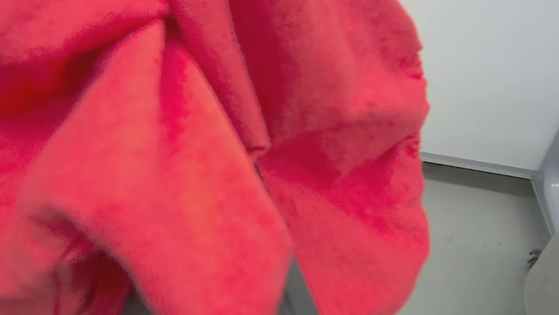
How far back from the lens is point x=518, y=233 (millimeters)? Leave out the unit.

747

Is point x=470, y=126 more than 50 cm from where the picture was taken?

yes

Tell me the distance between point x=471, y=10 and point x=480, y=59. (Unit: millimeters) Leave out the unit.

81

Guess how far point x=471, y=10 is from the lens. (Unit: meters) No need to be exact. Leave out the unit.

0.60

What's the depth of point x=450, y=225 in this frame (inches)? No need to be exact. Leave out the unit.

30

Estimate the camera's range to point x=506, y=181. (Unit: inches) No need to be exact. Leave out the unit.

33

